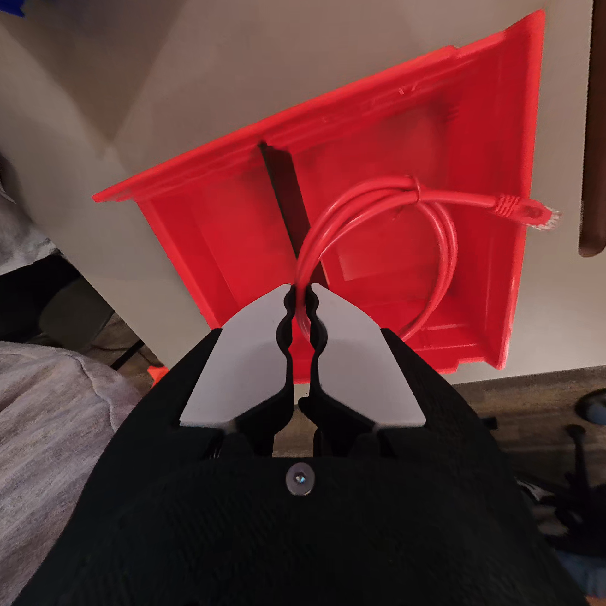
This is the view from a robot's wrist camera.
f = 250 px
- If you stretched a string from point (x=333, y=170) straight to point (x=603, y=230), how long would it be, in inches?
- Just about 10 inches.
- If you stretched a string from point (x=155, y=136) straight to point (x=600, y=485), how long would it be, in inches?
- Just about 92 inches.
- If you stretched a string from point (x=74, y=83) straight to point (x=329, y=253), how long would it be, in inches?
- Just about 12 inches.
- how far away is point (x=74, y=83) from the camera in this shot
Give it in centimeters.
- Close to 25 centimeters.
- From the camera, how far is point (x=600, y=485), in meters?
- 1.34 meters from the camera.
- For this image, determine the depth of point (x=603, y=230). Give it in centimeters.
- Point (x=603, y=230) sits about 23 centimeters away.
